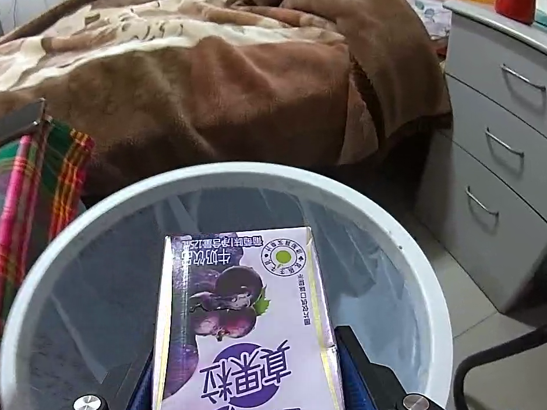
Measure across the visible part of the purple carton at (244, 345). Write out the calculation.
Actual size ≈ 4.8 cm
Edge pixels: (154, 352), (334, 339)
Apparent size = √((334 − 154)² + (352 − 339)²) = 180 px
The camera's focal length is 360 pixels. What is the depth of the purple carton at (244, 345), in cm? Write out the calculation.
Depth = focal length × actual size / apparent size = 360 × 4.8 / 180 = 9.6 cm
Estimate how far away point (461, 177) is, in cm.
66.9
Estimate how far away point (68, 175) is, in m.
0.409
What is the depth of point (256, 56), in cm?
58.6
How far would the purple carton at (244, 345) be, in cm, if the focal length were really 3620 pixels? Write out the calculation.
Depth = focal length × actual size / apparent size = 3620 × 4.8 / 180 = 96.5 cm
